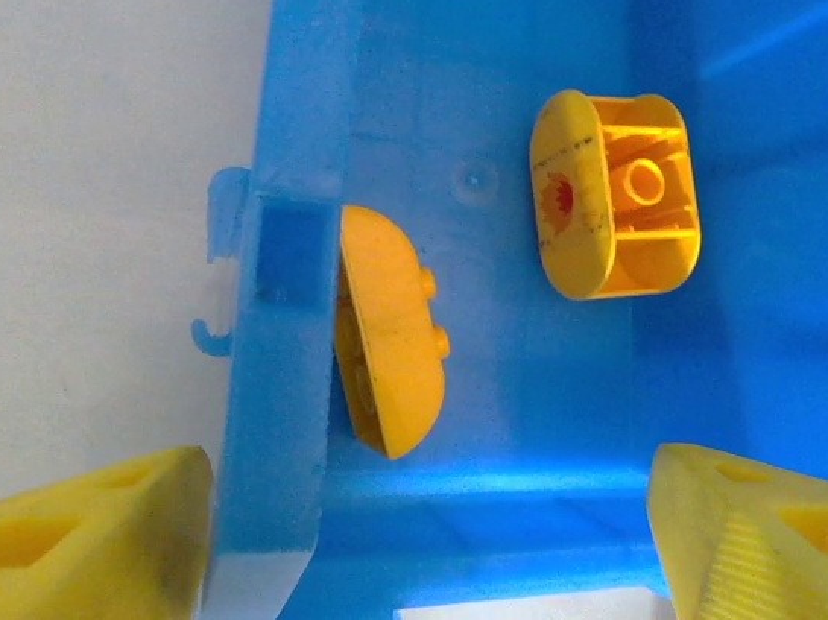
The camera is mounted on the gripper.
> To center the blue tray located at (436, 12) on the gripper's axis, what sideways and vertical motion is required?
0.2 cm right, 5.9 cm up
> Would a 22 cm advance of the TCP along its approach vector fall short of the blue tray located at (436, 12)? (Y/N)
N
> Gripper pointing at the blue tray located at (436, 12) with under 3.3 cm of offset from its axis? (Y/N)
N
